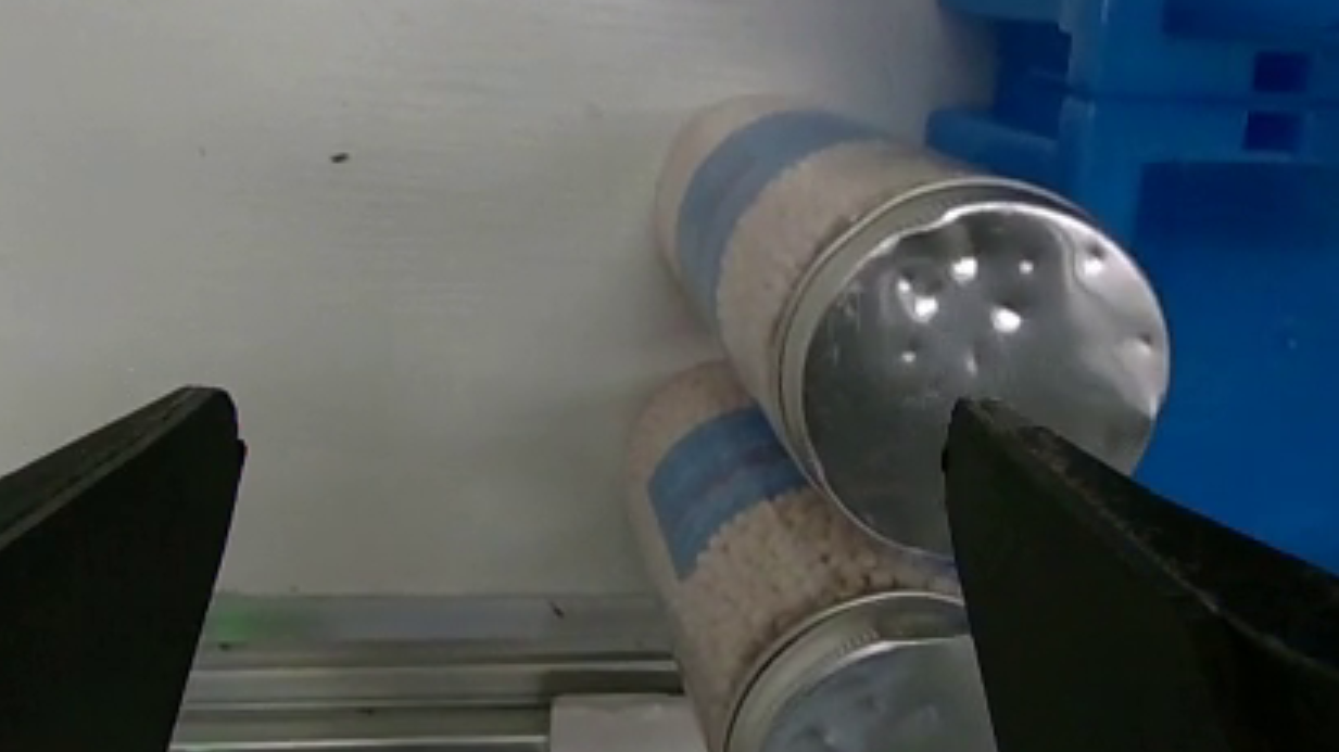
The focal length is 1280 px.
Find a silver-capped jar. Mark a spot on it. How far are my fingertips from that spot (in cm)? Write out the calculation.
Where the fingertips would meet: at (584, 423), depth ≈ 14.9 cm
Silver-capped jar: at (874, 281), depth ≈ 18.7 cm
Ahead = object depth − fingertip depth = 18.7 − 14.9 = 3.8 cm
Right of the fingertips ≈ 4.1 cm
Down from the fingertips ≈ -1.6 cm
Total distance = √(ahead² + right² + down²) = √(3.8² + 4.1² + (-1.6)²) = 5.8 cm
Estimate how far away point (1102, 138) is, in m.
0.226
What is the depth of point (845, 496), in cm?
19.4
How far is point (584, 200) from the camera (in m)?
0.329
